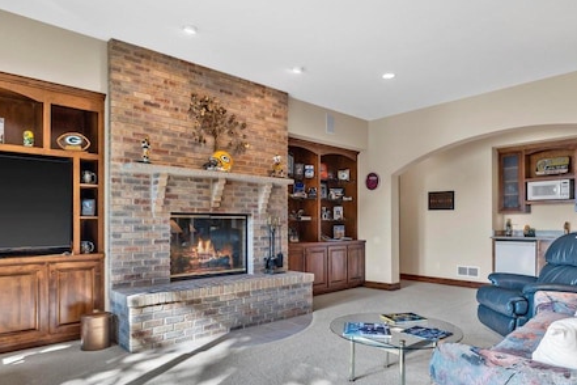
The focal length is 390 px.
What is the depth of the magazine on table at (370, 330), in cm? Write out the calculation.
Edges: (343, 328), (390, 331)
True size ≈ 34.0 cm
Size in pixels = √((390 − 343)² + (331 − 328)²) = 47 px
Distance from the camera = focal length × true size ÷ size in pixels = 390 × 34.0 ÷ 47 = 282.1 cm
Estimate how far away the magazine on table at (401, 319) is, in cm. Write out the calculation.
Edges: (381, 320), (426, 317)
True size ≈ 36.1 cm
Size in pixels = √((426 − 381)² + (320 − 317)²) = 45 px
Distance from the camera = focal length × true size ÷ size in pixels = 390 × 36.1 ÷ 45 = 312.9 cm
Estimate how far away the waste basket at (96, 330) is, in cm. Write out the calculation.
Edges: (96, 309), (96, 350)
True size ≈ 37.6 cm
Size in pixels = 350 − 309 = 41 px
Distance from the camera = focal length × true size ÷ size in pixels = 390 × 37.6 ÷ 41 = 357.7 cm
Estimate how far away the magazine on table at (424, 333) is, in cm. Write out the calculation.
Edges: (403, 329), (452, 335)
True size ≈ 34.3 cm
Size in pixels = √((452 − 403)² + (335 − 329)²) = 49 px
Distance from the camera = focal length × true size ÷ size in pixels = 390 × 34.3 ÷ 49 = 273.0 cm
